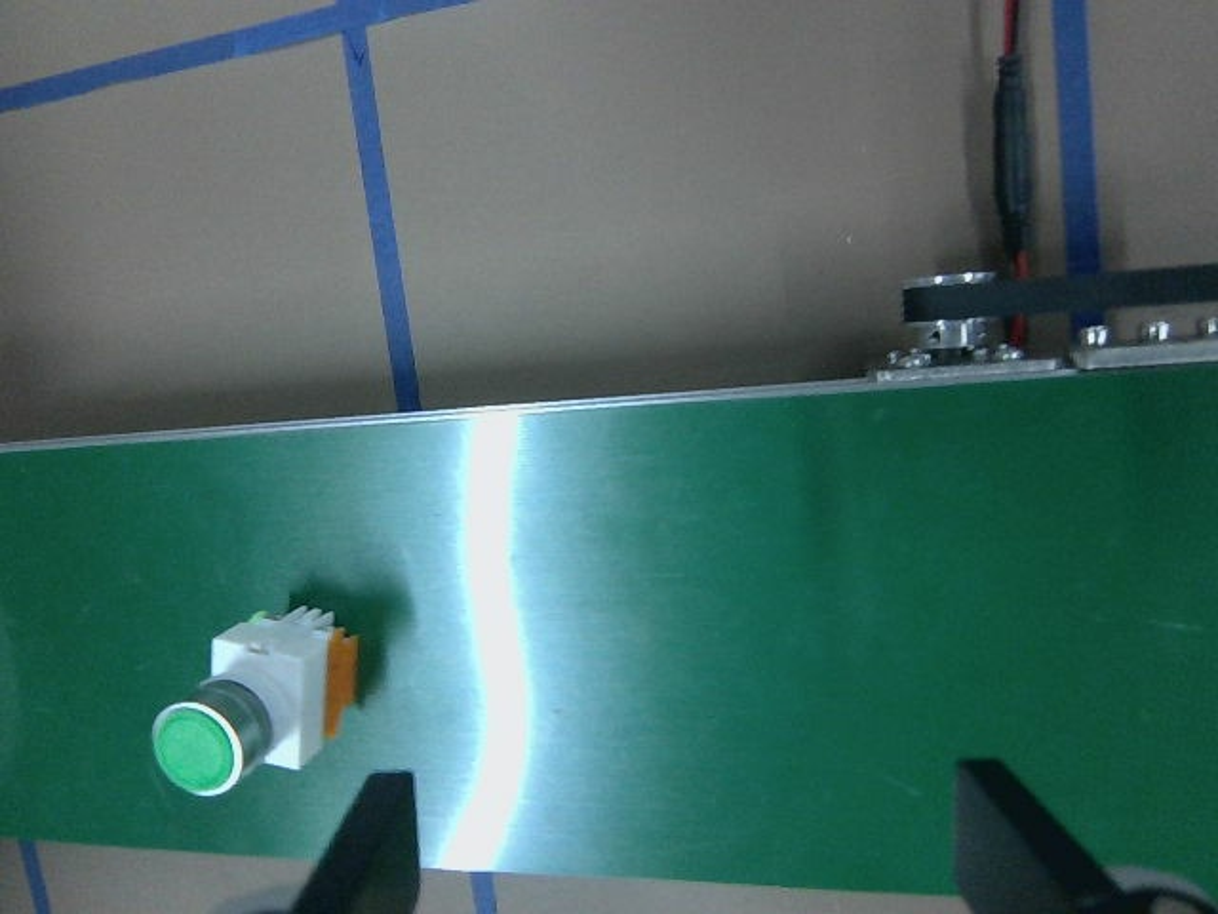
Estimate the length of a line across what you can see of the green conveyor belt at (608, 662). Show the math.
True span ≈ 14.6 cm
Edge pixels: (607, 406), (610, 873)
Span in pixels = √((610 − 607)² + (873 − 406)²) = 467 px
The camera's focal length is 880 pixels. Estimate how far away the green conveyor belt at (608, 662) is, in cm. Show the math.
Depth = focal length × true span / span in pixels = 880 × 14.6 / 467 = 27.5 cm
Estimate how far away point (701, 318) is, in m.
0.31
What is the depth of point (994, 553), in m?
0.24
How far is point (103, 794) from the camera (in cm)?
31.8
